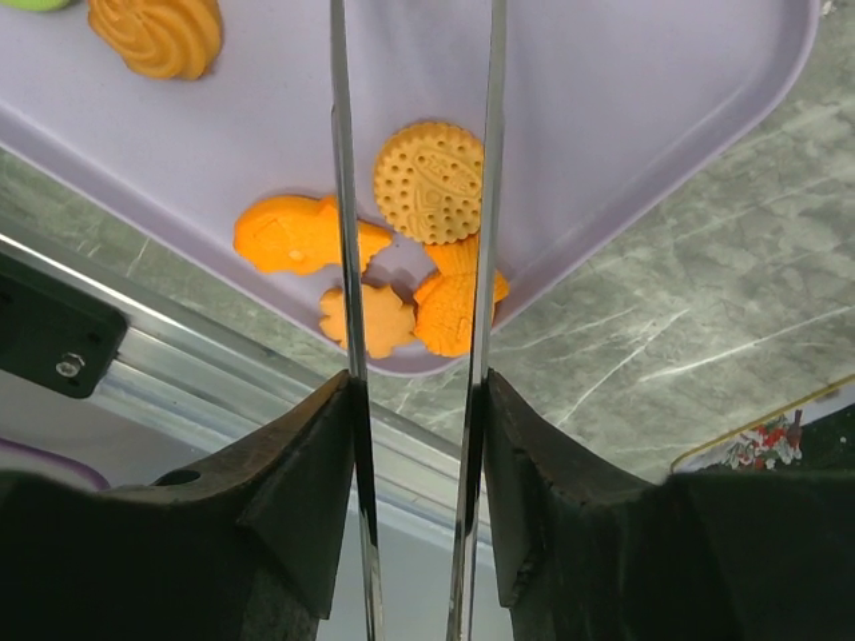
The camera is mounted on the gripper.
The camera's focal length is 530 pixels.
What's the approach-axis offset to the orange cookie at (429, 163) from the fingertips (millimeters)?
Around 85 mm.
In which direction and by how much should the end effector translate sideways to align with the purple tray at (631, 92) (millimeters)?
Right: 73 mm.
What forward distance along the approach axis separates the fingertips from the purple tray at (631, 92) (millimeters)?
Around 99 mm.
